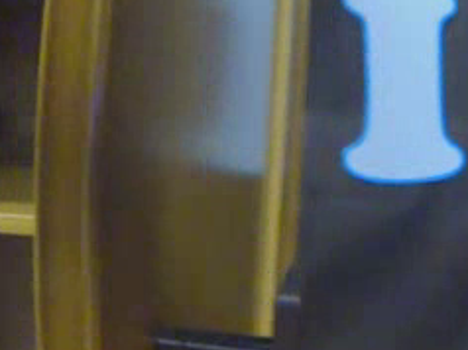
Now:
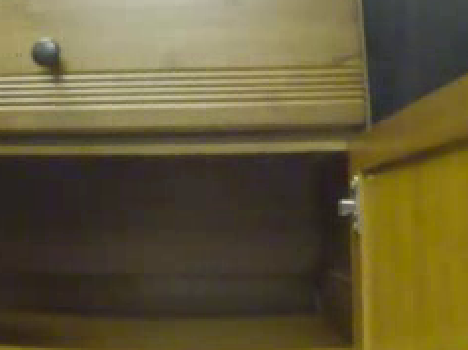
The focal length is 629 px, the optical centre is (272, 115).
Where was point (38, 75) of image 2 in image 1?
out of view
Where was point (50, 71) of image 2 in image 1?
out of view
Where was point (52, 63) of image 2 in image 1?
out of view
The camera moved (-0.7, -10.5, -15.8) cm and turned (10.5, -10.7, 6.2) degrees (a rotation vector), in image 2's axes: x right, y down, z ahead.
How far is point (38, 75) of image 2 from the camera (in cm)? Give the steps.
Match in image 1: out of view, so can't triangulate
Depth by eye ≈ 54.2 cm
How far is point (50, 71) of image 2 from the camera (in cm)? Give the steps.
Match in image 1: out of view, so can't triangulate
Depth by eye ≈ 54.4 cm
